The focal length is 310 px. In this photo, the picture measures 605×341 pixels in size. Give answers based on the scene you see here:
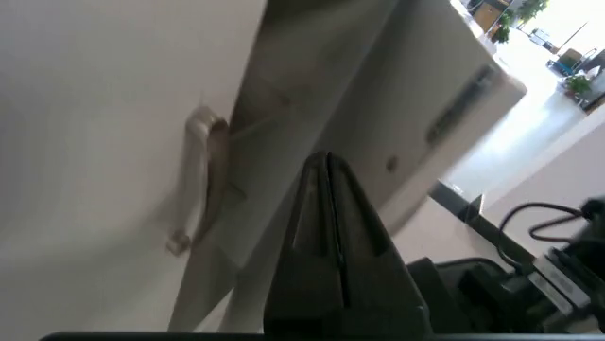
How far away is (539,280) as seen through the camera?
27.2 centimetres

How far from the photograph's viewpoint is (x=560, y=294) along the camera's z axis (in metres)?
0.259

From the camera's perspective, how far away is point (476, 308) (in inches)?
11.55

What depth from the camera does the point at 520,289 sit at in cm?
28.1

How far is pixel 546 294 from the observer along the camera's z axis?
10.44 inches

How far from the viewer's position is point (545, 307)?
0.266 m

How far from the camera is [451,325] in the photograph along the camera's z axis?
270 mm

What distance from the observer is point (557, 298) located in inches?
10.23

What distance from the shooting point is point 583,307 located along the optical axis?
25.0 centimetres
